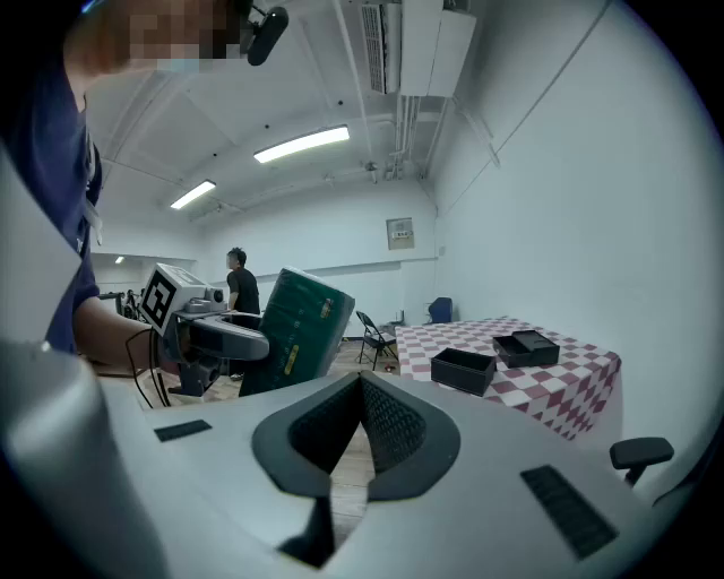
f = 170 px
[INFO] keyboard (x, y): Not in this picture
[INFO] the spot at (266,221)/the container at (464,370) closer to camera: container at (464,370)
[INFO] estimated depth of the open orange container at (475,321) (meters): No open orange container visible
